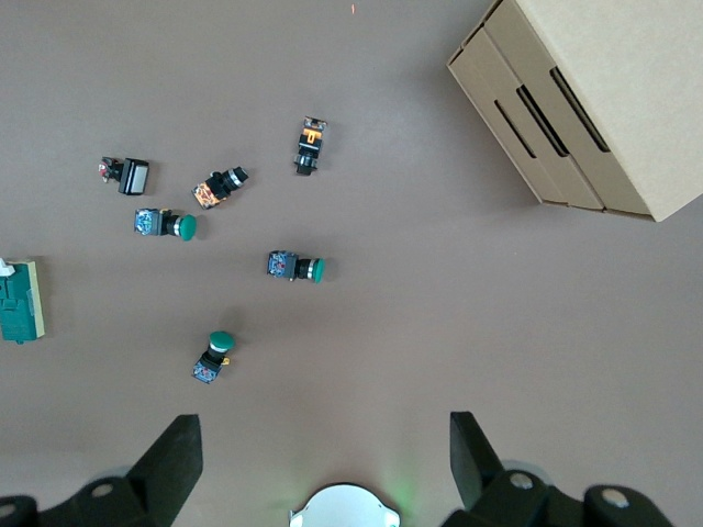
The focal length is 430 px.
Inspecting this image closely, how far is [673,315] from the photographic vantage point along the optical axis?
653mm

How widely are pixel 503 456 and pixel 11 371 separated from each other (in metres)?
0.821

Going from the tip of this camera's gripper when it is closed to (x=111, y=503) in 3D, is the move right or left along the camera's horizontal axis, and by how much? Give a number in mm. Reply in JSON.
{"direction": "left", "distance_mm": 46}

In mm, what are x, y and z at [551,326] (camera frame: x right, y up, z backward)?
(308, -96, -659)

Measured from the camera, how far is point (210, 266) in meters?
0.645

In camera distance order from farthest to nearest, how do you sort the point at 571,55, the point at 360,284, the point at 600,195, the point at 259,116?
the point at 360,284
the point at 259,116
the point at 600,195
the point at 571,55

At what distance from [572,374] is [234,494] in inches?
23.65

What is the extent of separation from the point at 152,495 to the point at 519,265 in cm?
61.0

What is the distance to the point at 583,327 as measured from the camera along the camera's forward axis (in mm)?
659

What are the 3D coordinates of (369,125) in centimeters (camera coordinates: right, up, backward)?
(2.2, 19.8, -60.1)

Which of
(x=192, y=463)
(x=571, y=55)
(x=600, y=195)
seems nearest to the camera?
(x=192, y=463)

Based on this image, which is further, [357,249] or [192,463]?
[357,249]

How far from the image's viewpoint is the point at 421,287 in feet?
2.128

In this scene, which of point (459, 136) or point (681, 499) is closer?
point (459, 136)

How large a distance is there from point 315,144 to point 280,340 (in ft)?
1.000

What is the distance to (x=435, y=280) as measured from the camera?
646mm

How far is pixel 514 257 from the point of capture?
63.7 cm

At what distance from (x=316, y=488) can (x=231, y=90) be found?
64.9 centimetres

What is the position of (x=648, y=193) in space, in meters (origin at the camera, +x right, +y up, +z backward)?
(0.260, 0.063, -0.371)

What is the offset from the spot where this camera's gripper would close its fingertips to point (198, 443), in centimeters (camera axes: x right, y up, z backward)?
(-4.4, -0.2, 1.6)

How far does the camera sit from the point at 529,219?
625 mm

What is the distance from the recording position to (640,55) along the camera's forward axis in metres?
0.348

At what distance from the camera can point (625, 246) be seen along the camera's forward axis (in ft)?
2.072

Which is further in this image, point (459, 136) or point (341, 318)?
point (341, 318)

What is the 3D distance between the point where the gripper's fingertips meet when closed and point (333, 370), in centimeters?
52.6

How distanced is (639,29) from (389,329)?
18.47 inches

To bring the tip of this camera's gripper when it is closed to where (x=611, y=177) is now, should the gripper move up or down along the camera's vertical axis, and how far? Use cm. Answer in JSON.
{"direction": "up", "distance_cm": 14.3}
